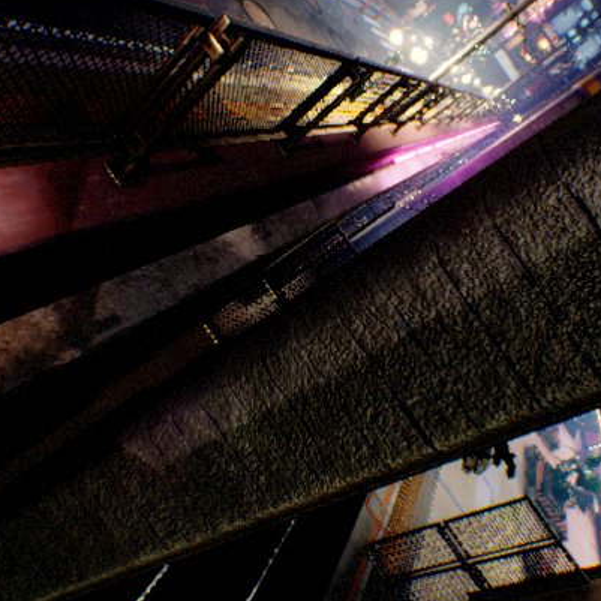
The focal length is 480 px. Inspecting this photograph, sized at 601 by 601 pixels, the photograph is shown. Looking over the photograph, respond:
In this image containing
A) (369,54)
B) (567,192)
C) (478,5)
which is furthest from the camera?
(478,5)

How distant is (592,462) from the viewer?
23215mm

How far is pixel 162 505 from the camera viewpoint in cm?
489

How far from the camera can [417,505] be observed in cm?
1650

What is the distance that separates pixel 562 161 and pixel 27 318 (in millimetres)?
3385

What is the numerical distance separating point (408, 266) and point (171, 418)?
8.65 ft

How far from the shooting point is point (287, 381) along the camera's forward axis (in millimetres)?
3707

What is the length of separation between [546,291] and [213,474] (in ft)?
10.5

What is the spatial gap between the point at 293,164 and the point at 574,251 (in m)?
3.55

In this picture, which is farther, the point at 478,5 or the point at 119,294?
the point at 478,5

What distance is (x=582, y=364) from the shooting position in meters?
2.75

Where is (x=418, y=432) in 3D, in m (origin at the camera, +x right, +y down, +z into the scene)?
(0.83, 0.90, 3.37)

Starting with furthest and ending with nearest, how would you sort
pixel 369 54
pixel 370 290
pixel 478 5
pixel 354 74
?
pixel 478 5 > pixel 369 54 > pixel 354 74 > pixel 370 290

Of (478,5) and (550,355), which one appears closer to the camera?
(550,355)

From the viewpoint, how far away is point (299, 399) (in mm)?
3717

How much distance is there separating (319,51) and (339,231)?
7024mm

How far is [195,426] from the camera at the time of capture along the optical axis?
4302 mm

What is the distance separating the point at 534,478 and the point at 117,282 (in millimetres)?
25041

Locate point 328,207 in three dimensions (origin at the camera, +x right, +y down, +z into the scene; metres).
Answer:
(0.46, -1.49, 7.49)

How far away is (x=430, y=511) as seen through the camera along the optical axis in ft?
55.3

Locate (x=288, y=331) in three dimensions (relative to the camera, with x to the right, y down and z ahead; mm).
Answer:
(-86, 226, 3647)

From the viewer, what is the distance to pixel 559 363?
9.19ft

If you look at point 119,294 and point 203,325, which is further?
point 203,325
